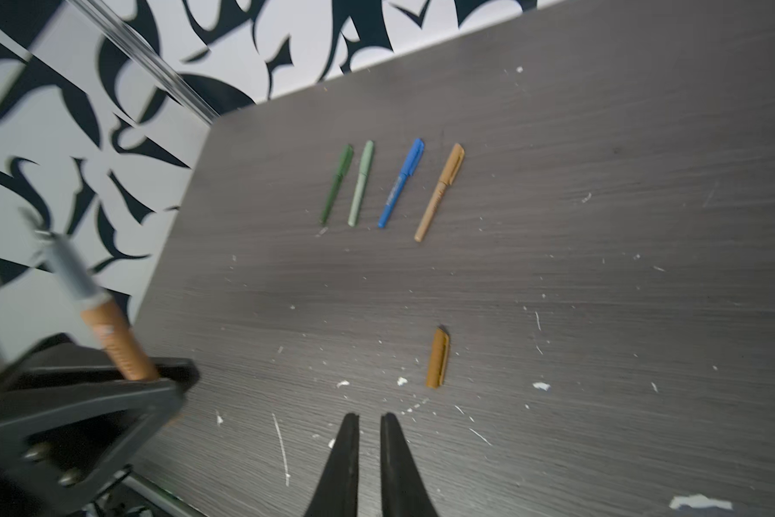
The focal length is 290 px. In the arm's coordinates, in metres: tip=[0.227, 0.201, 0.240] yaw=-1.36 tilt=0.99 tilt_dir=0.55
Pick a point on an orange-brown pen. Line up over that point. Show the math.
Orange-brown pen: pixel (115, 341)
Going straight down, the gripper lands at: (477, 411)
Gap right in the image ≈ -0.125 m
Gap up in the image ≈ 0.034 m
Image right, in the arm's axes = (cos(yaw), sin(yaw)) = (cos(-1.36), sin(-1.36)) = (0.209, -0.978)
Image up, in the arm's axes = (-sin(yaw), cos(yaw)) = (0.978, 0.209)
Move = gap right · image right + gap up · image up = -0.125 · (0.209, -0.978) + 0.034 · (0.978, 0.209) = (0.007, 0.129) m
New position = tip + move = (0.227, 0.201) + (0.007, 0.129) = (0.234, 0.330) m
Length of the move = √(0.007² + 0.129²) = 0.129 m
Lined up before the move (within 0.02 m)? 0.129 ≥ 0.02, so no
